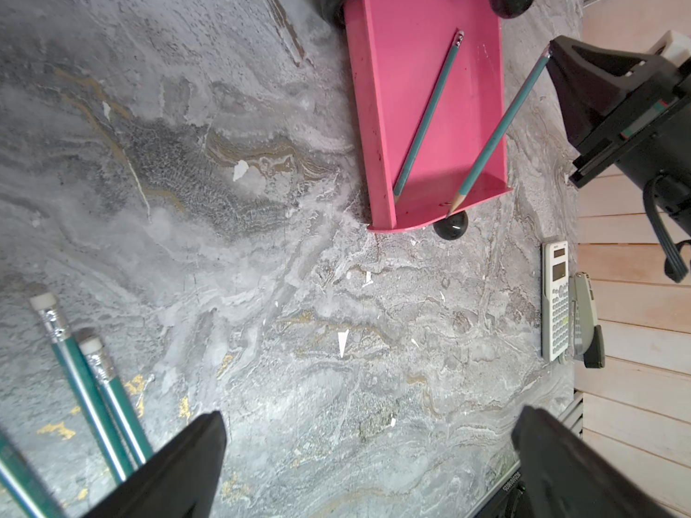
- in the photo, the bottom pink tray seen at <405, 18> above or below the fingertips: above
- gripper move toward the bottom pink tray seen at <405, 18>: right 0.026 m, then up 0.124 m, then forward 0.222 m
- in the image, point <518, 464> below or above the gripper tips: below
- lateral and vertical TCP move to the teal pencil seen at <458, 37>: right 0.077 m, then up 0.116 m
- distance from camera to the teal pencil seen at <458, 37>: 0.274 m
